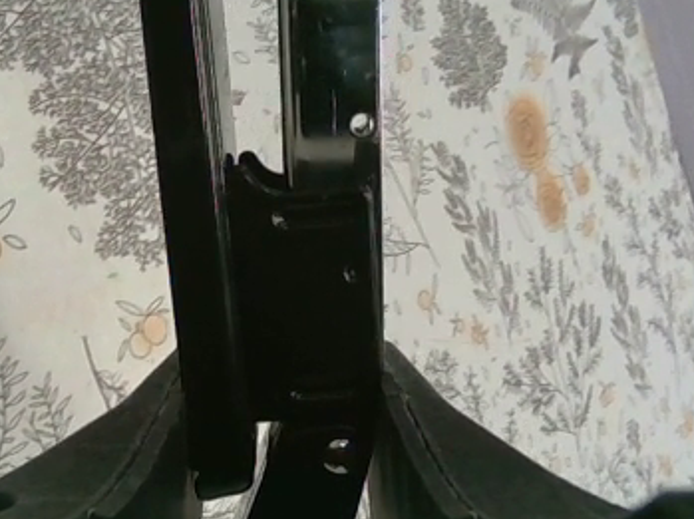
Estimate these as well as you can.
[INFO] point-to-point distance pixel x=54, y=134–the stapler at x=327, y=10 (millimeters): 155
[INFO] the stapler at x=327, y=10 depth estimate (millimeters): 104
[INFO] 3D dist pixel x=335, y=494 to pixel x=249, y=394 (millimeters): 21
